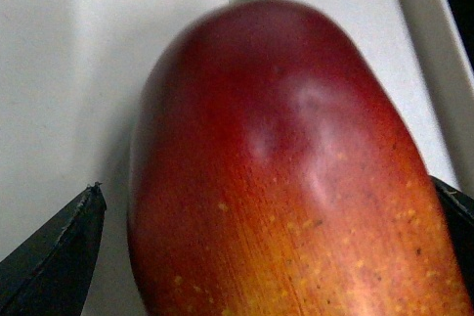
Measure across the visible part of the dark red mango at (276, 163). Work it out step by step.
Physical size ≈ 5.2 cm
Edge pixels: (146, 163), (423, 163)
Apparent size = 423 - 146 = 277 px
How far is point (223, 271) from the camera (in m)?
0.064
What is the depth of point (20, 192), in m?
0.112
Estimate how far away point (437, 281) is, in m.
0.064
